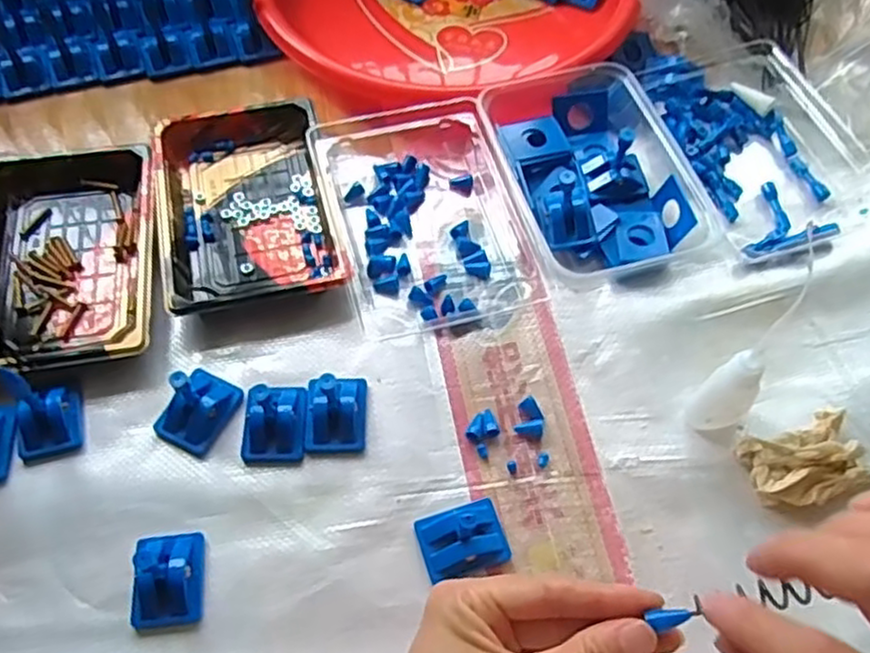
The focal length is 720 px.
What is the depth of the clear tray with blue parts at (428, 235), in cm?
47.1
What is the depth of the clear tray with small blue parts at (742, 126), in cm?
49.6
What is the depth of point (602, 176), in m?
0.46
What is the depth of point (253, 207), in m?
0.46
